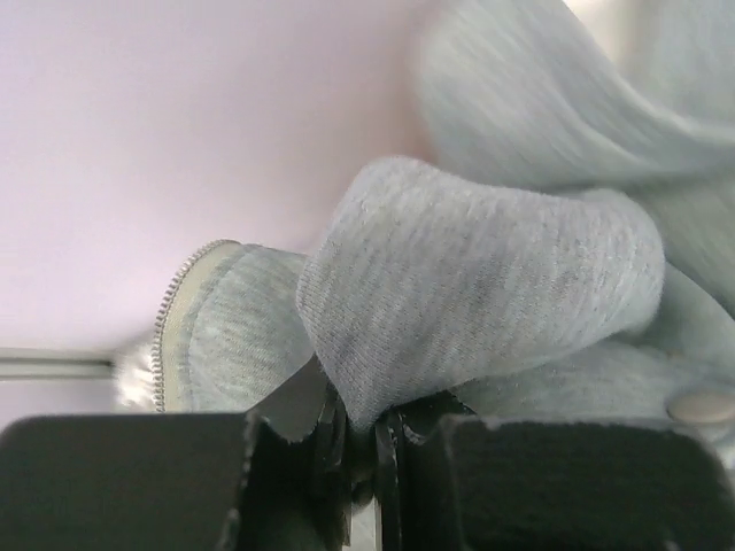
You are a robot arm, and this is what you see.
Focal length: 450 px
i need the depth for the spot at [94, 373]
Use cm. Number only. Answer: 58.0
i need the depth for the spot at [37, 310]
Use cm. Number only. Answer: 43.7
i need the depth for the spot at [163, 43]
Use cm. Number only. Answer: 22.2
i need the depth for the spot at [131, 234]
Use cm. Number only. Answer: 36.1
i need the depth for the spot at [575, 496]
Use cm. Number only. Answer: 3.0
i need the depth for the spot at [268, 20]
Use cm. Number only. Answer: 22.5
